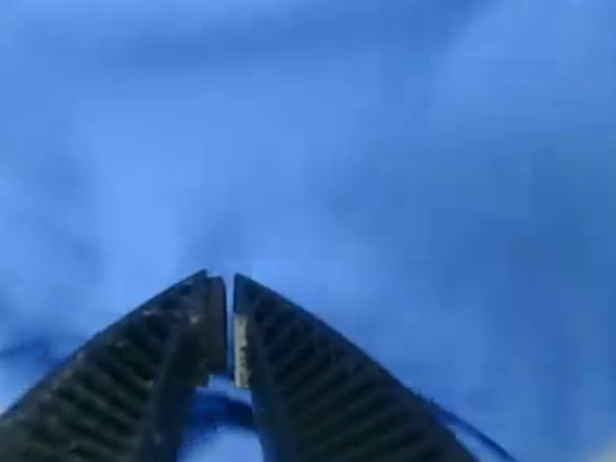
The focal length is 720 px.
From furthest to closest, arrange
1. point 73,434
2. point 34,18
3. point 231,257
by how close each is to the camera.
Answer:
point 231,257 → point 34,18 → point 73,434

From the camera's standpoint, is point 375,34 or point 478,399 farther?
point 478,399

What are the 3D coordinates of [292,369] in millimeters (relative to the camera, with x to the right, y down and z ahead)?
(-2, 21, 109)

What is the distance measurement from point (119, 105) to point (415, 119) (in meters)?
0.061

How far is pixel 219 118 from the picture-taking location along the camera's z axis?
0.147 m

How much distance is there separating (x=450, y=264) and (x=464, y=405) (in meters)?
0.039

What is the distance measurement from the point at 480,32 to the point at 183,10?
0.058 metres

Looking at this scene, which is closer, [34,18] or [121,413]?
[121,413]

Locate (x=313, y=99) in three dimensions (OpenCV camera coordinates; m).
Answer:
(0.001, -0.027, 0.146)

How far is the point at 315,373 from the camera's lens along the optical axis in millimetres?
108

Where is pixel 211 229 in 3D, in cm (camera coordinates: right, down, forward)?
(-2.1, 0.0, 15.6)

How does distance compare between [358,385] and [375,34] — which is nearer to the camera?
[358,385]

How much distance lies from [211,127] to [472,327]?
7.5 cm

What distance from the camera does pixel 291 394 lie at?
0.104m

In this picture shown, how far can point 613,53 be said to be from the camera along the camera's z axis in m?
0.145

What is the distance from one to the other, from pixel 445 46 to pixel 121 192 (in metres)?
0.073

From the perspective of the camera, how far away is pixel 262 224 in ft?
0.513

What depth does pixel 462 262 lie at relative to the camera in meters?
0.163

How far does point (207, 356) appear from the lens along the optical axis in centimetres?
12.5

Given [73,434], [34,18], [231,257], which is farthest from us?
[231,257]

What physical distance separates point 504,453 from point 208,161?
10.4cm

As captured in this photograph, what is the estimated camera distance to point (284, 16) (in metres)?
0.139

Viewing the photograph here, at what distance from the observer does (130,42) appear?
139mm
